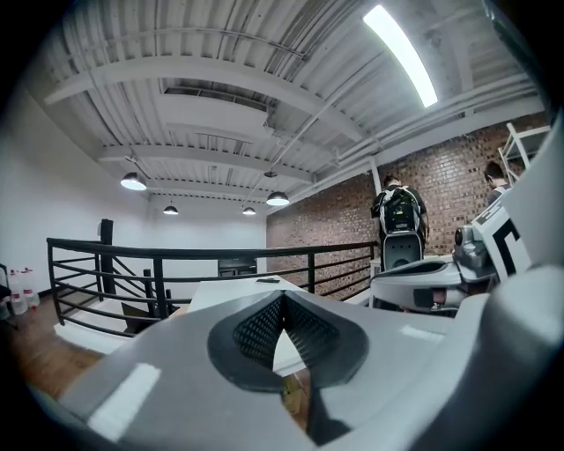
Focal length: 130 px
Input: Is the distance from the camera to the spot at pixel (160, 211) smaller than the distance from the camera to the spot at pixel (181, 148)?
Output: no
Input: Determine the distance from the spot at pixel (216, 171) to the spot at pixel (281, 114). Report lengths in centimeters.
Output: Straight line: 263 cm.
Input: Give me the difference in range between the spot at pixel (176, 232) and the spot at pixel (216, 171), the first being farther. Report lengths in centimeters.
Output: Looks like 110 cm.
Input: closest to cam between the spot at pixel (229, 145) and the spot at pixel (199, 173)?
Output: The spot at pixel (229, 145), by the look of it.
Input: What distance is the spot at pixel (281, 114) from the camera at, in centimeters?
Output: Its depth is about 177 cm.
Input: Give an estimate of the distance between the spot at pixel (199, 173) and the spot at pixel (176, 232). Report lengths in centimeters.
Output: About 286 cm apart.
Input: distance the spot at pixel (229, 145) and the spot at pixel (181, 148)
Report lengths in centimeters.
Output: Close to 109 cm.
